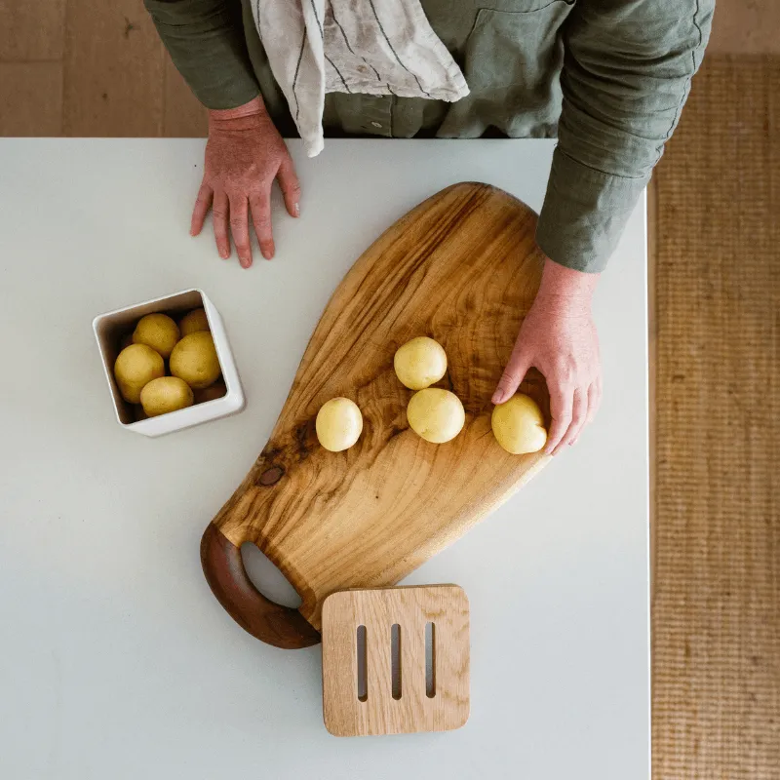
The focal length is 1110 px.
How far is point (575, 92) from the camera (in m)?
1.110
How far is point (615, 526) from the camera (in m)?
1.241
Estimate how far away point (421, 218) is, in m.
1.257
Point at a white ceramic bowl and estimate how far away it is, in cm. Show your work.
Pixel: (183, 416)
Edges: (119, 309), (216, 416)
Span in the image = sqrt((216 - 119)^2 + (416 - 309)^2) = 144 px
Physical span ≈ 15.6 cm
Depth = focal length * physical span / span in the image = 1110 * 15.6 / 144 = 120.2 cm
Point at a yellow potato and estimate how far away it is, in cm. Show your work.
Pixel: (519, 425)
Edges: (509, 399), (530, 451)
Span in the image = sqrt((530 - 509)^2 + (451 - 399)^2) = 56 px
Physical span ≈ 6.1 cm
Depth = focal length * physical span / span in the image = 1110 * 6.1 / 56 = 120.9 cm
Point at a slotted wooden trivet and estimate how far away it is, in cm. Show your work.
Pixel: (395, 661)
Edges: (327, 727), (463, 593)
Span in the image = sqrt((463 - 327)^2 + (727 - 593)^2) = 191 px
Physical span ≈ 20.9 cm
Depth = focal length * physical span / span in the image = 1110 * 20.9 / 191 = 121.5 cm
